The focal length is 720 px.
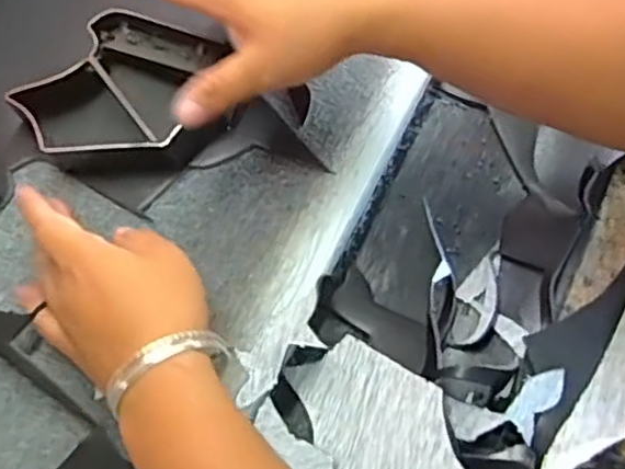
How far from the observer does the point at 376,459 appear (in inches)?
15.81

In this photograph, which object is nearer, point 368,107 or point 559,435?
point 559,435

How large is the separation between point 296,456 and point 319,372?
5.9 centimetres

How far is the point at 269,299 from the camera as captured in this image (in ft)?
1.449

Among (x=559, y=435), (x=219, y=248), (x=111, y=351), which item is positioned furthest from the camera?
(x=219, y=248)

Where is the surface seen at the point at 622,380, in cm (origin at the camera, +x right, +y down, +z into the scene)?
(18.1, 8.5, 42.6)

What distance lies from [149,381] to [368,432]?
0.133 metres

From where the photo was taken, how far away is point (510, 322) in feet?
1.491

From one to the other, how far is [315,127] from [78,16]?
189 mm

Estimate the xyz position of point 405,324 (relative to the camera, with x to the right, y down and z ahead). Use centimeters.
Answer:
(6.0, 5.8, 46.5)

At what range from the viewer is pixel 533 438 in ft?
1.326

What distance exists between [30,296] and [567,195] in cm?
35.5

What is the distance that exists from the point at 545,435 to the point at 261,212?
0.214 metres

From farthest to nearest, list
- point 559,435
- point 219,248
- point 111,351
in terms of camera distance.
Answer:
1. point 219,248
2. point 559,435
3. point 111,351

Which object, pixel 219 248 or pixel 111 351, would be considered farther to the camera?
pixel 219 248

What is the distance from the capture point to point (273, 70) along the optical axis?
0.400m

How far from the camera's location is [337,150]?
47.5 centimetres

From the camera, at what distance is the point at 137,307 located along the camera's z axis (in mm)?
364

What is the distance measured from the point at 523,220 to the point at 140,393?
285 millimetres

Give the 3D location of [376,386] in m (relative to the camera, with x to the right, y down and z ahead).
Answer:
(0.037, 0.088, 0.424)

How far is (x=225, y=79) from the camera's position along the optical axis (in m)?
0.401

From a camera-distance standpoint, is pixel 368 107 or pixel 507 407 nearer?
pixel 507 407

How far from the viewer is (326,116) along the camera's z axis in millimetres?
487
